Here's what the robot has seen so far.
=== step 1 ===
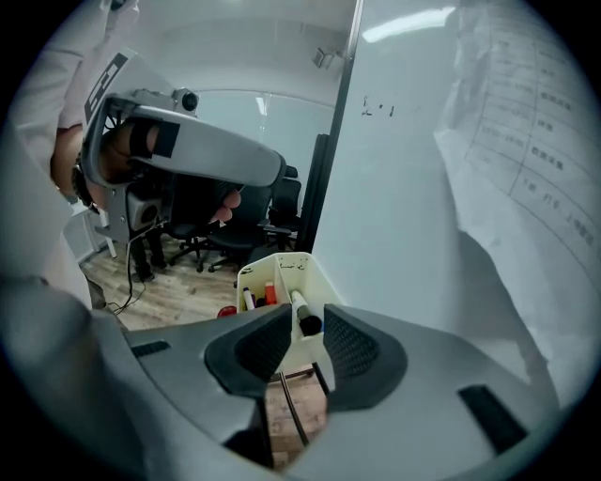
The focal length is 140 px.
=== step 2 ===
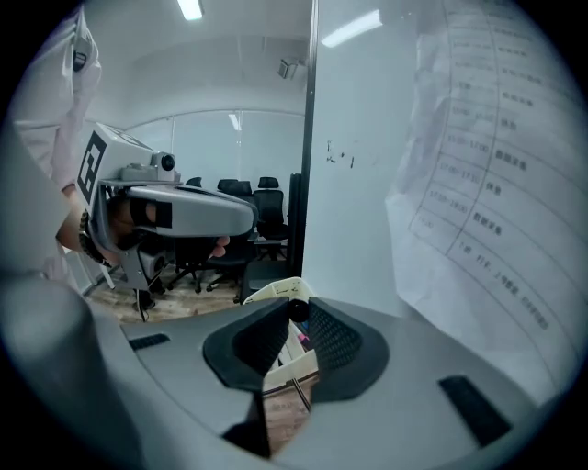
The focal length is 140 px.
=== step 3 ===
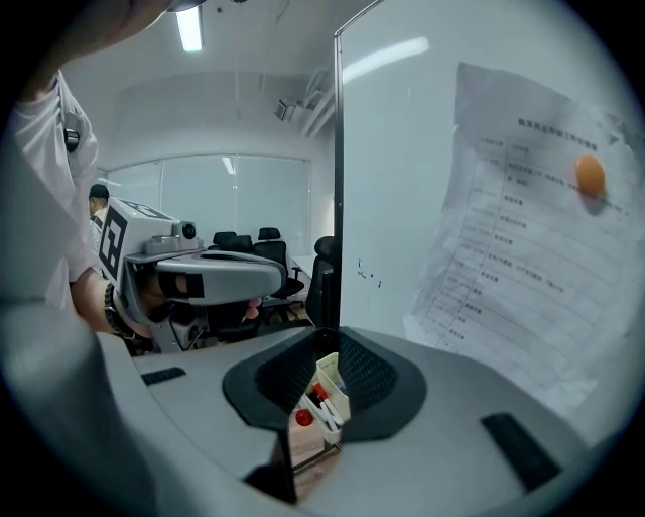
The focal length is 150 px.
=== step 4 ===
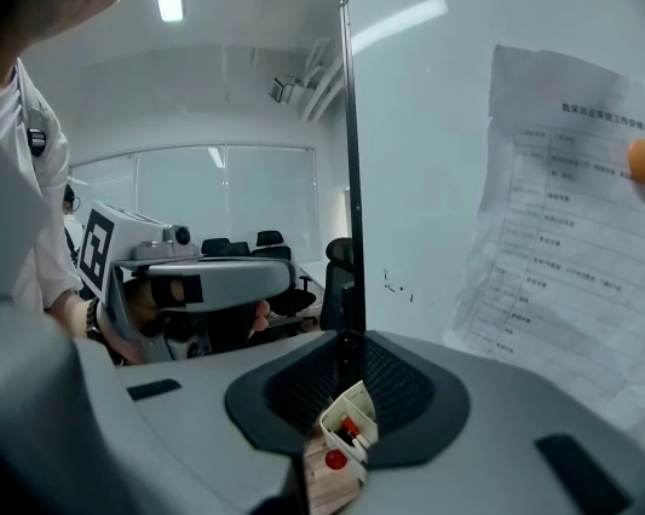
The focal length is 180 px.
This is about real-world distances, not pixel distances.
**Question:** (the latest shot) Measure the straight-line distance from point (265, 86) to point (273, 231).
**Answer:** Approximately 2.16 m

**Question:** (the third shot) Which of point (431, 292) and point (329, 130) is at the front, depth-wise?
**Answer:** Point (431, 292)

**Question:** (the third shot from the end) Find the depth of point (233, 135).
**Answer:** Approximately 1.89 m

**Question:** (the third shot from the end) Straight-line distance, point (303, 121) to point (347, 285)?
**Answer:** Approximately 2.73 m

